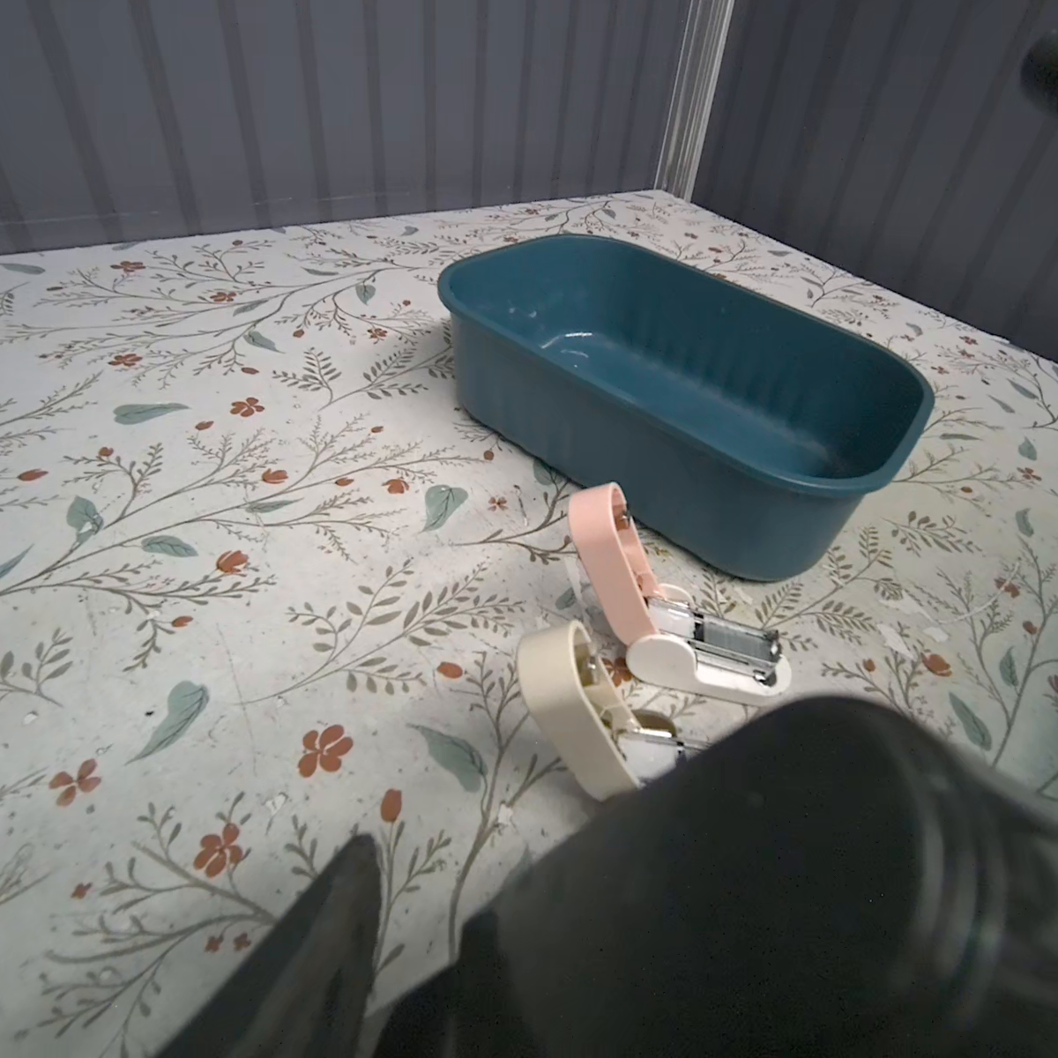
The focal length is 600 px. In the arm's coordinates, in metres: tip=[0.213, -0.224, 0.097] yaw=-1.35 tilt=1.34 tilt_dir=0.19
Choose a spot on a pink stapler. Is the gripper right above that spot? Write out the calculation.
Pink stapler: pixel (693, 651)
Spot straight below the gripper: (528, 1029)
Offset right in the picture ≈ 0.053 m
Offset up in the picture ≈ 0.100 m
Picture right, in the arm's axes = (cos(yaw), sin(yaw)) = (cos(-1.35), sin(-1.35)) = (0.219, -0.976)
Picture up, in the arm's axes = (-sin(yaw), cos(yaw)) = (0.976, 0.219)
Move = offset right × picture right + offset up × picture up = 0.053 × (0.219, -0.976) + 0.100 × (0.976, 0.219) = (0.109, -0.030) m
Goal = tip + move = (0.213, -0.224) + (0.109, -0.030) = (0.322, -0.254) m
Length of the move = √(0.109² + (-0.030)²) = 0.113 m
Lined up (within 0.02 m)? 0.113 ≥ 0.02, so no
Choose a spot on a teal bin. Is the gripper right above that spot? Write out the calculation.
Teal bin: pixel (651, 376)
Spot straight below the gripper: (528, 1029)
Offset right in the picture ≈ 0.065 m
Offset up in the picture ≈ 0.327 m
Picture right, in the arm's axes = (cos(yaw), sin(yaw)) = (cos(-1.35), sin(-1.35)) = (0.219, -0.976)
Picture up, in the arm's axes = (-sin(yaw), cos(yaw)) = (0.976, 0.219)
Move = offset right × picture right + offset up × picture up = 0.065 × (0.219, -0.976) + 0.327 × (0.976, 0.219) = (0.333, 0.008) m
Goal = tip + move = (0.213, -0.224) + (0.333, 0.008) = (0.546, -0.216) m
Length of the move = √(0.333² + 0.008²) = 0.333 m
Lined up (within 0.02 m)? 0.333 ≥ 0.02, so no
